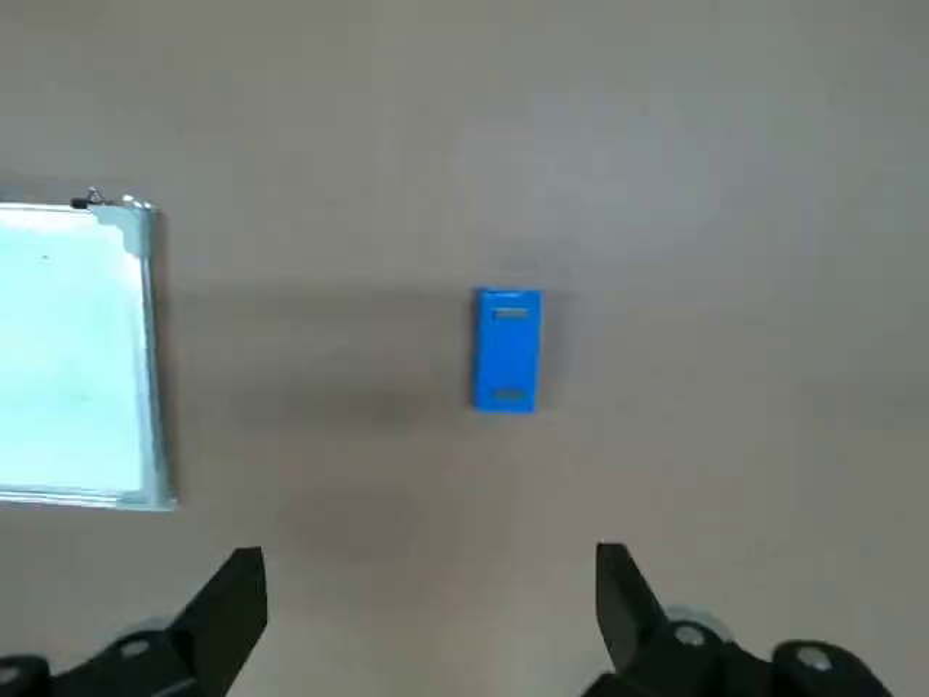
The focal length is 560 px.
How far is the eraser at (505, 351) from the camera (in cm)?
49.2
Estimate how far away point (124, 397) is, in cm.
54.1
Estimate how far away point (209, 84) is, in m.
0.482
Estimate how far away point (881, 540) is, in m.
0.533
